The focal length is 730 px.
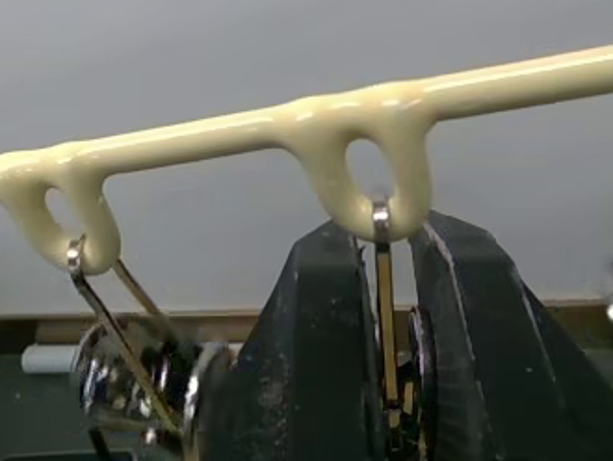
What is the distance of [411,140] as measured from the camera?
0.277 ft

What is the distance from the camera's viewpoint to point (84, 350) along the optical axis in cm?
12.6

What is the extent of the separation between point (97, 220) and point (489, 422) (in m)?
0.061

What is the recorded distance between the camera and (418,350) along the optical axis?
8.2 centimetres

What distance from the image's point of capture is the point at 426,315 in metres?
0.083

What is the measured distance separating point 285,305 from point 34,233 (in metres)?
0.046

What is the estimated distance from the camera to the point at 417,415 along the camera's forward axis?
3.53 inches

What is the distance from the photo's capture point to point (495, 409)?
0.064 m

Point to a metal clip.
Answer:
[381,274]

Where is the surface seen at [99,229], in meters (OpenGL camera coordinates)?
(-0.029, 0.000, -0.102)

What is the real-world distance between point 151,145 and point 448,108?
0.038 metres

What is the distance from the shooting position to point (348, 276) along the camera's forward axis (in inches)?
3.13

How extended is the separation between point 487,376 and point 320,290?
0.020 metres

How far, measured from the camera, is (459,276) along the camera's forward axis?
0.262ft

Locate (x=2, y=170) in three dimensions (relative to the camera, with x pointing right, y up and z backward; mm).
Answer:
(-41, 8, -99)
